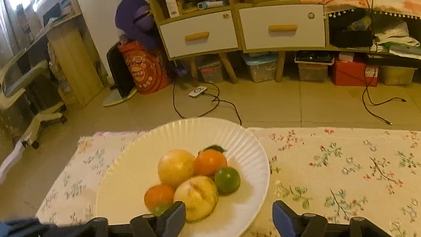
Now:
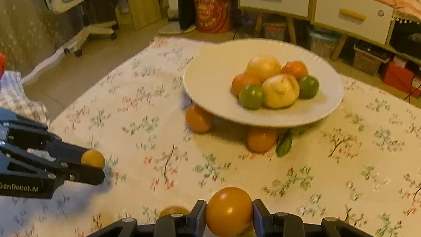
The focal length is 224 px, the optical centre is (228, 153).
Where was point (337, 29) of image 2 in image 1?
[272, 49]
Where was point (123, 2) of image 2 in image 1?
[63, 82]
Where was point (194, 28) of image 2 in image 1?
[136, 91]
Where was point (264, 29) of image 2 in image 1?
[200, 72]
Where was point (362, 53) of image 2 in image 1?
[305, 63]
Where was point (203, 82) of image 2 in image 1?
[117, 207]
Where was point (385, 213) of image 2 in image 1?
out of view
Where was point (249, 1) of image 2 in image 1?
[177, 50]
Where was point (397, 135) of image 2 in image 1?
[355, 191]
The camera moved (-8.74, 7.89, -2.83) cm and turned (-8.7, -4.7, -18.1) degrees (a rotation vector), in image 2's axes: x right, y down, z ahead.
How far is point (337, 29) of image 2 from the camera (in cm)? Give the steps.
In image 1: (272, 49)
Lens distortion: too large to triangulate
Estimated depth ≈ 83.1 cm
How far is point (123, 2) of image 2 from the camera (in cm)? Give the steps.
In image 1: (63, 82)
Lens distortion: too large to triangulate
Estimated depth ≈ 129.6 cm
